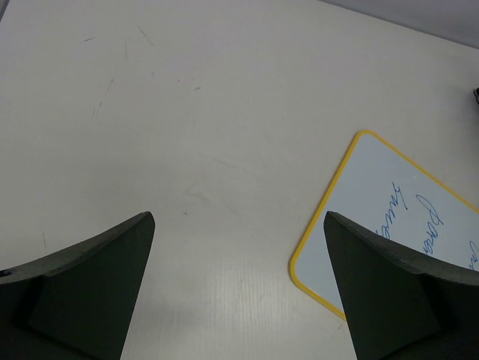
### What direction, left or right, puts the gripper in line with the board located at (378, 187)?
From what I can see, right.

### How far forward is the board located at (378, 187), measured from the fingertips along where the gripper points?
19.2 cm in the pointing direction.

